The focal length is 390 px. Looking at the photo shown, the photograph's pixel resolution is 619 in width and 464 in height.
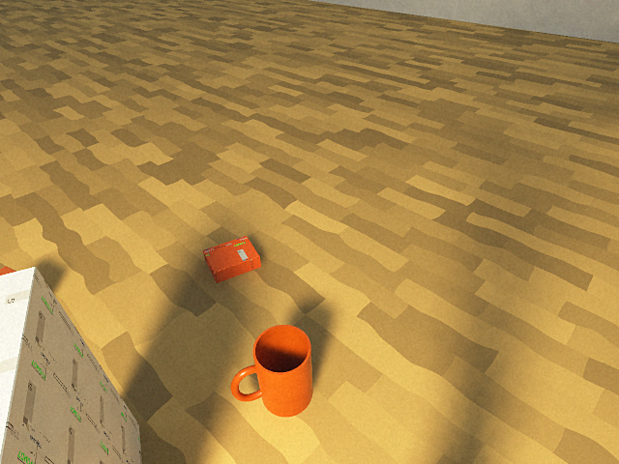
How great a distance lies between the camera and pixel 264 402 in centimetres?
53.8

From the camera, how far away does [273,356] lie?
555 mm

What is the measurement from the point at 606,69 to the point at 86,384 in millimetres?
2054

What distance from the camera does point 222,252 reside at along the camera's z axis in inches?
29.60

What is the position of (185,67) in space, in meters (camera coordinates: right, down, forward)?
(-0.564, -0.748, 1.779)

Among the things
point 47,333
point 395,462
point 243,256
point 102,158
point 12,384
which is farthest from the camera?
point 102,158

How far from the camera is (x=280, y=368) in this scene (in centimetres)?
58.1

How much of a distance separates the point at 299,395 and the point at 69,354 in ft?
0.901

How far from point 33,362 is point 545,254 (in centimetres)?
82.1

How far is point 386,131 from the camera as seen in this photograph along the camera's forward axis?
1207 millimetres

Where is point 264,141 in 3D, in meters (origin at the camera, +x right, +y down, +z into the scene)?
(-0.135, -0.272, 1.178)

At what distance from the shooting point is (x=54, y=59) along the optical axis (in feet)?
6.350

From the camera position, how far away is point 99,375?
0.426m

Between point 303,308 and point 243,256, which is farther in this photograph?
point 243,256

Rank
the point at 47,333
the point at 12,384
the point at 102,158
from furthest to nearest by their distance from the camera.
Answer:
1. the point at 102,158
2. the point at 47,333
3. the point at 12,384

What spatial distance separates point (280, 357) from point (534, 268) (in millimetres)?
510

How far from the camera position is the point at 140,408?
1.799 ft

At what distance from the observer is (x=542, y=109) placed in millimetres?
1306

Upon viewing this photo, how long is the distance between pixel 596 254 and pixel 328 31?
6.379 ft

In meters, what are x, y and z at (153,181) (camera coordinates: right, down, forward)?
(-0.406, -0.132, 1.019)

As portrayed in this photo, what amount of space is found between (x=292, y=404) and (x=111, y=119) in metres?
1.217

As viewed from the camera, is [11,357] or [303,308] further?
[303,308]

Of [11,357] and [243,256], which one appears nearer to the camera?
[11,357]
